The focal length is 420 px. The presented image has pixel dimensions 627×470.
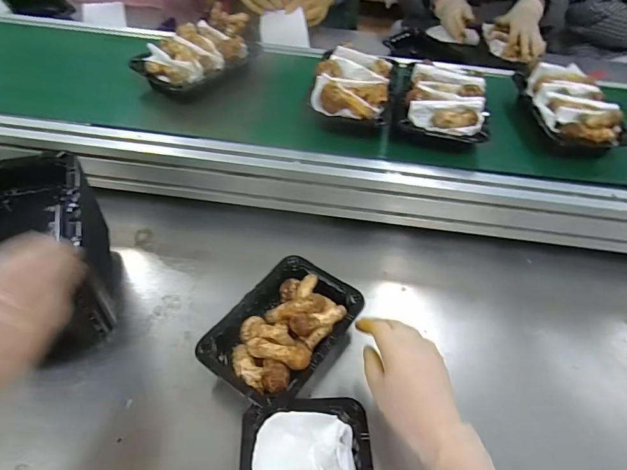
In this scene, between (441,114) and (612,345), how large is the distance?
40.8 centimetres

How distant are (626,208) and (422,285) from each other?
0.307 m

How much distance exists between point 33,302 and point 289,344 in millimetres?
250

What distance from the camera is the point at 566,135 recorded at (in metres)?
0.588

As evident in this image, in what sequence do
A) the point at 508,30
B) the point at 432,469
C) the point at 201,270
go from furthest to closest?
the point at 508,30
the point at 201,270
the point at 432,469

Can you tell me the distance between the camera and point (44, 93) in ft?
4.622

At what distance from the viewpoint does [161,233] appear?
0.648m

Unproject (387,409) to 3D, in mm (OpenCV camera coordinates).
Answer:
(66, 155, 377)

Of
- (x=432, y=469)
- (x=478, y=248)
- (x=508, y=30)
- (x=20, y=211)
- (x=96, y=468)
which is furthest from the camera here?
(x=508, y=30)

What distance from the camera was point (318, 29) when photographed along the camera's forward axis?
4.071 feet

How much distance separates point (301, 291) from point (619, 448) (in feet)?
1.506

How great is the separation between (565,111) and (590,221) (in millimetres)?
165

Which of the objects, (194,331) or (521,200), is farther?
(521,200)

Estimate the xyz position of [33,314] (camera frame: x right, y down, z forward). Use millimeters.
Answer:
(-222, 63, 335)

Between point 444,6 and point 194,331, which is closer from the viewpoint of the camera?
point 194,331

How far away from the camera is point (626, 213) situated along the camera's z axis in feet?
1.990

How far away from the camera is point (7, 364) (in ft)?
1.059

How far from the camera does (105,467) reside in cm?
43.8

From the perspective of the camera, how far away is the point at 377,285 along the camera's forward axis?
71.9cm

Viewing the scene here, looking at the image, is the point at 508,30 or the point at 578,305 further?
the point at 508,30

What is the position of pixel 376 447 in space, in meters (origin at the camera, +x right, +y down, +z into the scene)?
(0.070, 0.236, 0.468)

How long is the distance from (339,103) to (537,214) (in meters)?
0.331

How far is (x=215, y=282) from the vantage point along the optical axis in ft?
1.942
